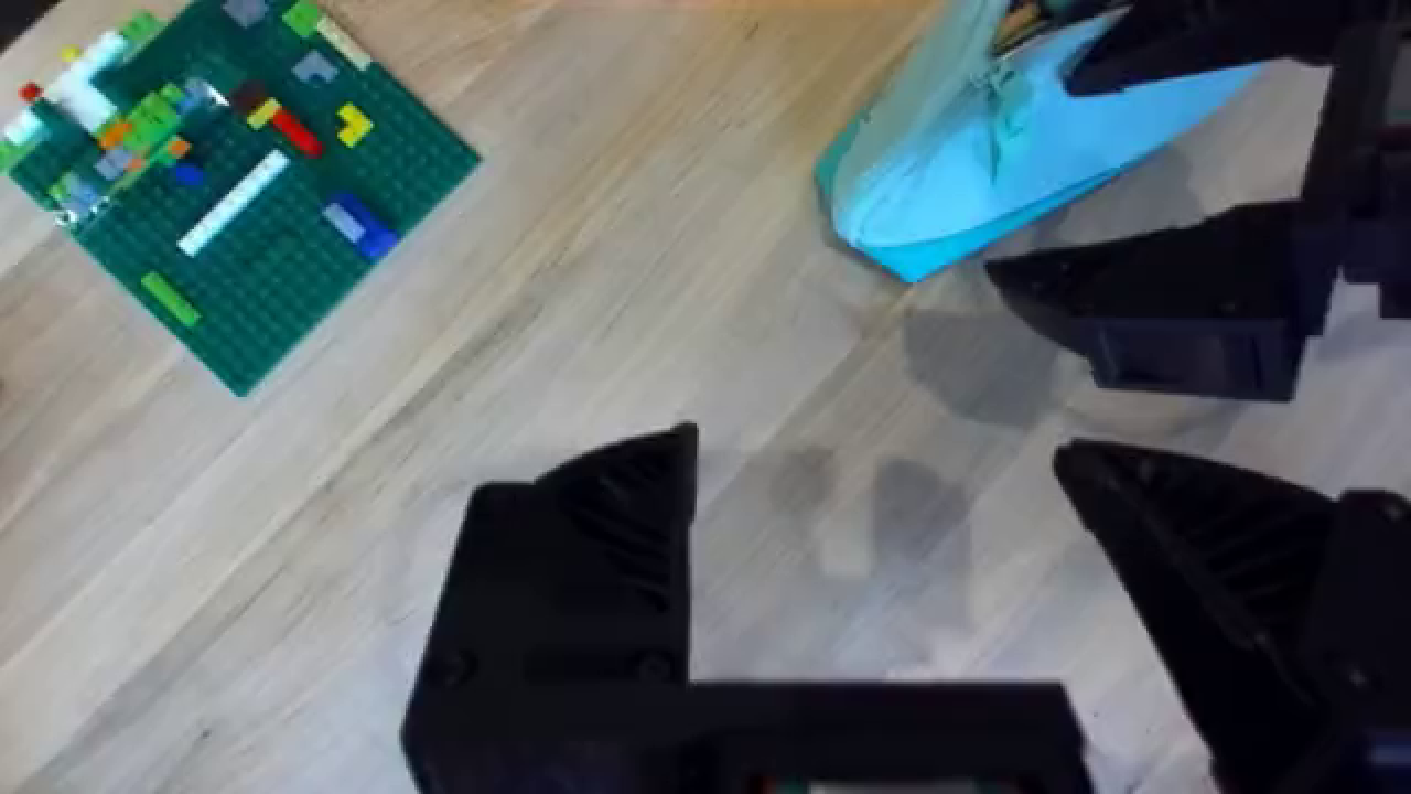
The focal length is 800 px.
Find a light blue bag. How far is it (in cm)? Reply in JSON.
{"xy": [973, 151], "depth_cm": 32.8}
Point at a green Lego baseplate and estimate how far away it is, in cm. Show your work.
Position in the image: (243, 296)
Edge pixels: (117, 276), (347, 39)
Apparent span = sqrt((347 - 117)^2 + (276 - 39)^2) = 330 px
Actual span: about 15.8 cm
Distance from the camera = focal length * actual span / apparent span = 800 * 15.8 / 330 = 38.3 cm
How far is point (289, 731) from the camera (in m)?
0.355
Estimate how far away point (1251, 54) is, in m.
0.286
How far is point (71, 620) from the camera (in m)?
0.361
